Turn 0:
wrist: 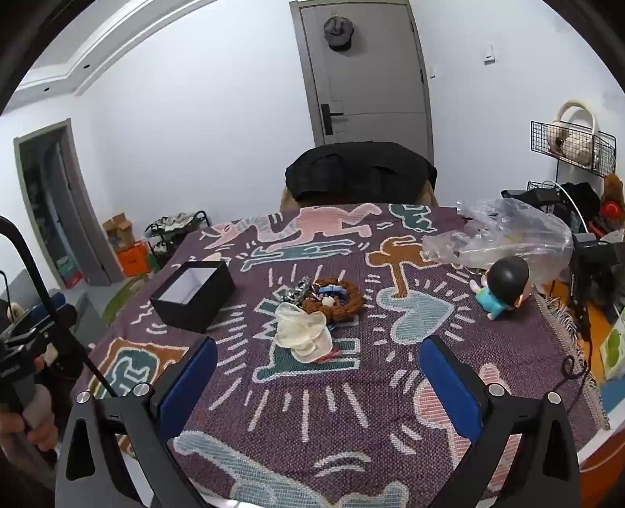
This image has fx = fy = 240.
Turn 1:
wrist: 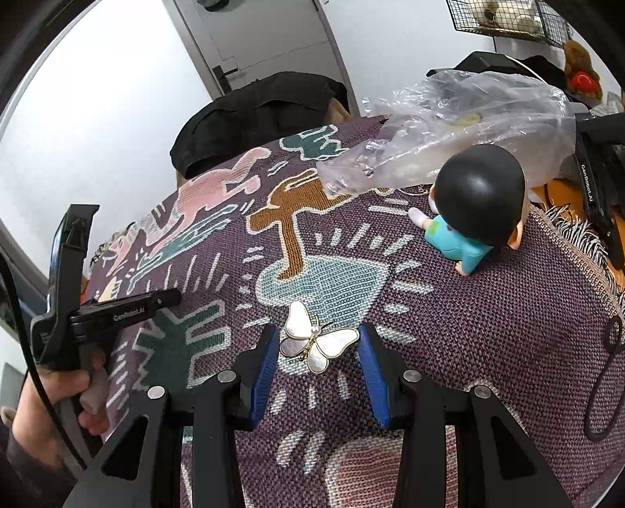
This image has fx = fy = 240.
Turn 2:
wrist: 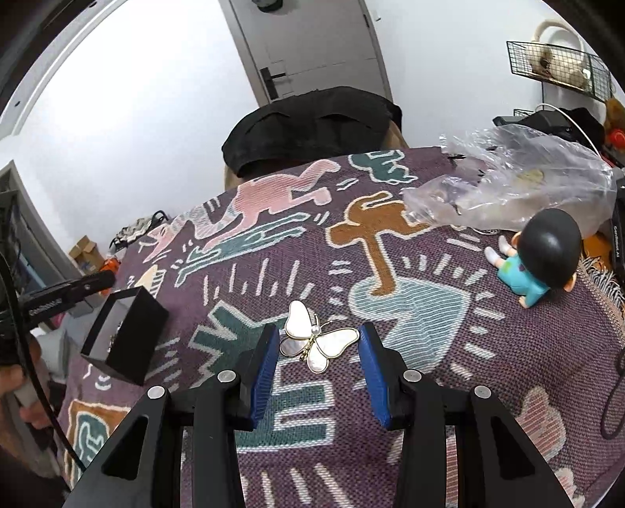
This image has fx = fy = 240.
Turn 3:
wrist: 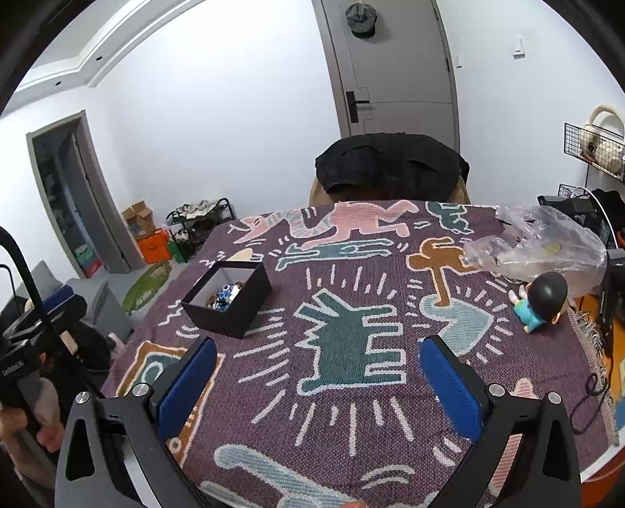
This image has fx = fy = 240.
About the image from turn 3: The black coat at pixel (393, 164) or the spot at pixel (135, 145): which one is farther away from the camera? That's the spot at pixel (135, 145).
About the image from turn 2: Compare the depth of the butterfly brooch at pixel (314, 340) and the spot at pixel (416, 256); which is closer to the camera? The closer one is the butterfly brooch at pixel (314, 340).
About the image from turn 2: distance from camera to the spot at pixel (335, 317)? 21.9 cm or so.
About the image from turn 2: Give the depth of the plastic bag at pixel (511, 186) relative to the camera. 17.9 cm.
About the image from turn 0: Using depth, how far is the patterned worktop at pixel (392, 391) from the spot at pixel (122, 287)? Around 290.9 cm.
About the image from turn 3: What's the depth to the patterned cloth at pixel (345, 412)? Estimated at 22.1 cm.
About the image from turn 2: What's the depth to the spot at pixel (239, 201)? The camera is 45.8 cm from the spot at pixel (239, 201).
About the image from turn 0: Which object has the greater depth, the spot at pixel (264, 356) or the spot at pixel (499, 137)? It would be the spot at pixel (499, 137).
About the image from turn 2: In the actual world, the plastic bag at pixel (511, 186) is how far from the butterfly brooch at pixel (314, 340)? About 23.9 cm apart.
